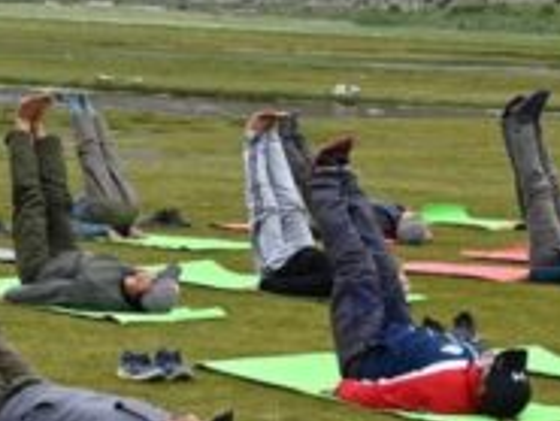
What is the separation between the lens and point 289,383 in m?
15.4

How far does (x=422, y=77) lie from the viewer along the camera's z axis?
73.4 metres

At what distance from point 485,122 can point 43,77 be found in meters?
15.2

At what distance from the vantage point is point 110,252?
23.2 meters

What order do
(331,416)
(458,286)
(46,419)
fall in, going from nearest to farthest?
(46,419)
(331,416)
(458,286)

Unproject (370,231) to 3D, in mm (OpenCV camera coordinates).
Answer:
(606, 141, 15890)

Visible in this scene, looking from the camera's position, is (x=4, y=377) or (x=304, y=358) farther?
(x=304, y=358)

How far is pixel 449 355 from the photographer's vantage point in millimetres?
14529

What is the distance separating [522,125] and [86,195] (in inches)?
206

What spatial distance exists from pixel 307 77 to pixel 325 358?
53.0 m

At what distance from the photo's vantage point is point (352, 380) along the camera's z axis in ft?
49.1

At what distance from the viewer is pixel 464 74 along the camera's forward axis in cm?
7682

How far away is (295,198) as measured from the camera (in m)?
20.2

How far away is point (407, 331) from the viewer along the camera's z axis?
14.9 meters

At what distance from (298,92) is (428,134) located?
14.4 metres

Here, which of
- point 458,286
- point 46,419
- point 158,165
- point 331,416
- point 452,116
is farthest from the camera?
point 452,116

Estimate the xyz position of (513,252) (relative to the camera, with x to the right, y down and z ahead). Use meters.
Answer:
(2.38, 0.43, 24.41)

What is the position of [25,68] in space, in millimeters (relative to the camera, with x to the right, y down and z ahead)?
(-7239, -4048, 66984)

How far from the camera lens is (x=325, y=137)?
4484 centimetres

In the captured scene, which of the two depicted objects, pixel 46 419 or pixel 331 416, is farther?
pixel 331 416

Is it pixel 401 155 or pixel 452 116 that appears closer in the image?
pixel 401 155

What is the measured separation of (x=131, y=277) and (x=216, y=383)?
298 cm

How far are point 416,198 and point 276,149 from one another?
1207cm
